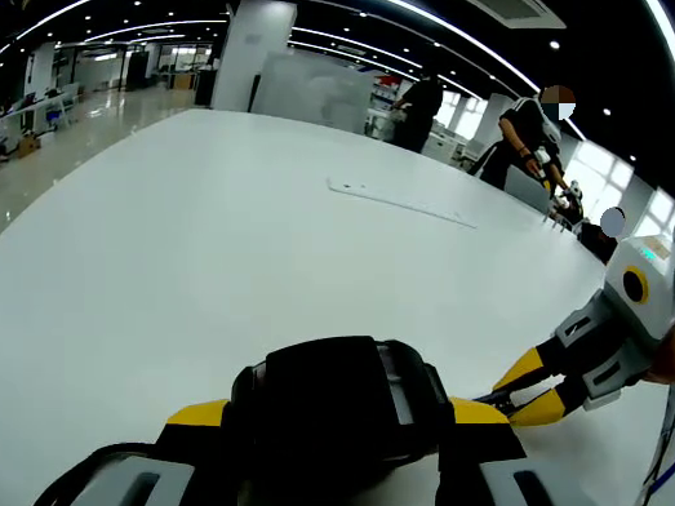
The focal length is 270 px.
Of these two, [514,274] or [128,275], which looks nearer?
[128,275]

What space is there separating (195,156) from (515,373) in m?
0.524

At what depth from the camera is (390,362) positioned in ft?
0.274

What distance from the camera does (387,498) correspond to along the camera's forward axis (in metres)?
0.101

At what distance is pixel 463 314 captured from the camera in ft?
0.849

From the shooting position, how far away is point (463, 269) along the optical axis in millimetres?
340

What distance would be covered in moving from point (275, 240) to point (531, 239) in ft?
2.321

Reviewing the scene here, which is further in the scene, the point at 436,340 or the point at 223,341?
the point at 436,340

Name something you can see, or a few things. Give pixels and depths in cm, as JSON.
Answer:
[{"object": "tape measure", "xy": [327, 403], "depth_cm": 7.1}]

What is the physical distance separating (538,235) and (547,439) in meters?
0.771

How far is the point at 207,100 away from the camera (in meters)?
3.825

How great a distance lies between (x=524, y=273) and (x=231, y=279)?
18.65 inches

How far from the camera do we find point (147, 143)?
0.420 metres

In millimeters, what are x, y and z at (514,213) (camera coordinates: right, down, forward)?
(620, -153, 810)

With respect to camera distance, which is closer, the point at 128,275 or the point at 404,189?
the point at 128,275

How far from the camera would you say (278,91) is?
0.874 meters

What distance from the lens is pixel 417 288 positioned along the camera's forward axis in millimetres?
271

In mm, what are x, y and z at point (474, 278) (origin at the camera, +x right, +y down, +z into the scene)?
(181, 31, 328)
